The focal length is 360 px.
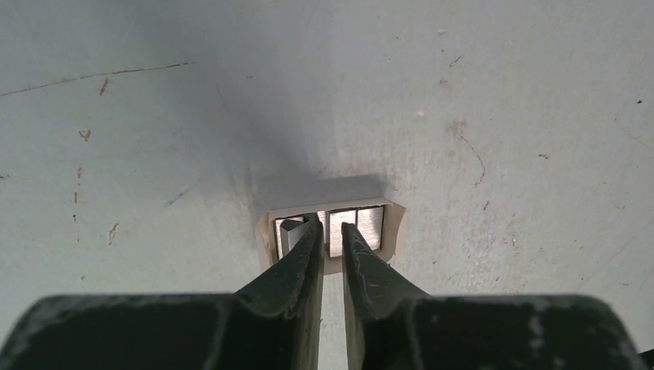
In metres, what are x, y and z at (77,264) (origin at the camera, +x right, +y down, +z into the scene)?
(-0.105, 0.033, 0.151)

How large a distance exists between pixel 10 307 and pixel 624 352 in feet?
0.680

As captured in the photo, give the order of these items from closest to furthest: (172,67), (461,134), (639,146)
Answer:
(172,67) < (461,134) < (639,146)

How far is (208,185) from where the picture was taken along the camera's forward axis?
0.146m

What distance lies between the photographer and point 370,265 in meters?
0.096

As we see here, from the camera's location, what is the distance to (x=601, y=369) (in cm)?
2.9

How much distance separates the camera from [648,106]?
0.177 meters

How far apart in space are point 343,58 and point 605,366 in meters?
0.122

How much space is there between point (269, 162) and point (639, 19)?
6.69 inches

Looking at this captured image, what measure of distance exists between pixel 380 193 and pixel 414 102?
4.5 cm

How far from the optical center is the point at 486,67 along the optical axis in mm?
146

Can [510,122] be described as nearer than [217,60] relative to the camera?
No

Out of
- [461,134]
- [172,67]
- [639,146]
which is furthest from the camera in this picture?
[639,146]

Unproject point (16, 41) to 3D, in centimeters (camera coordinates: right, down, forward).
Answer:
(-9.3, -4.3, 10.9)

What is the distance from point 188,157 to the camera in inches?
5.47

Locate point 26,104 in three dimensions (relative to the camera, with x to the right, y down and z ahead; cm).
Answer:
(-9.8, -2.6, 11.8)

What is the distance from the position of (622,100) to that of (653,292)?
0.659 feet

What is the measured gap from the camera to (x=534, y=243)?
211 mm

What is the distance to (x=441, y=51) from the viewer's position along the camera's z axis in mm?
139

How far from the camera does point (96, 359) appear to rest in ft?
0.101

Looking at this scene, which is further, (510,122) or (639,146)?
(639,146)

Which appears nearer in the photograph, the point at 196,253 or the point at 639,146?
the point at 196,253

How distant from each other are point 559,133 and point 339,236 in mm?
119
